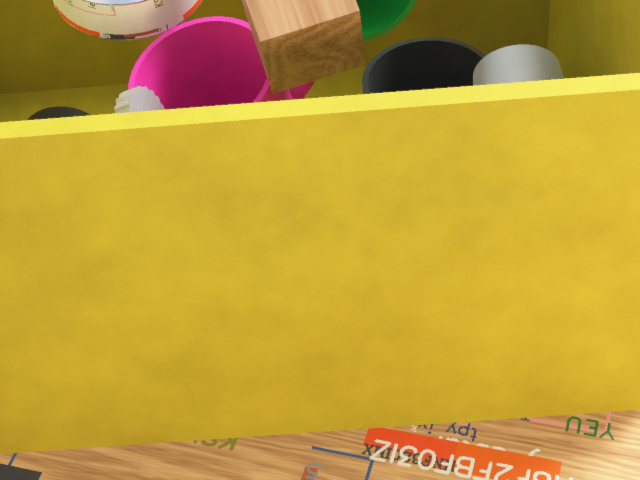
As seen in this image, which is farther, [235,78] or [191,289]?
[235,78]

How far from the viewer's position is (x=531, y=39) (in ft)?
2.946

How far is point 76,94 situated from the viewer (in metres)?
0.911

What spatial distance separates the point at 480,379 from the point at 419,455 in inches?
2.04

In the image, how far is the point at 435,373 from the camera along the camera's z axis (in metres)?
0.681

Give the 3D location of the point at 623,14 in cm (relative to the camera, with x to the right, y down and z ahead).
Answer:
(14.3, -10.6, 64.5)

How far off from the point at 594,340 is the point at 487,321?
0.184 ft

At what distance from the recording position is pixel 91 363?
66.7 cm

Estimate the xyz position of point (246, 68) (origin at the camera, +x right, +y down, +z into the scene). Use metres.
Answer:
(-0.040, -0.092, 0.738)

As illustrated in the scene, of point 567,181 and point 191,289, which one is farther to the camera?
point 191,289

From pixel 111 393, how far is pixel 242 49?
192mm

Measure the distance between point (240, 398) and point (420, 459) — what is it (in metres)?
0.097

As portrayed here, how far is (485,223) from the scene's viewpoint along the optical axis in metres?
0.604

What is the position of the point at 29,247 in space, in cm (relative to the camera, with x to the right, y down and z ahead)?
(-12.9, 0.3, 60.6)

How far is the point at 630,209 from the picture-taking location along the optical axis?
60.0cm

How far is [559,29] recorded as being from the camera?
845mm

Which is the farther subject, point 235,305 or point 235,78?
point 235,78

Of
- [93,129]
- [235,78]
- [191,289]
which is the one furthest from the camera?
[235,78]

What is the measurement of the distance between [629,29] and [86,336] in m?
0.292

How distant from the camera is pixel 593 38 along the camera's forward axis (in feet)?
2.392

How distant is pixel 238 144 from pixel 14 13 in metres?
0.360

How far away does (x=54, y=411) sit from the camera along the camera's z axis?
695 mm

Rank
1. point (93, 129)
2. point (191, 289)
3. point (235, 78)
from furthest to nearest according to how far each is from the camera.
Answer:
1. point (235, 78)
2. point (191, 289)
3. point (93, 129)
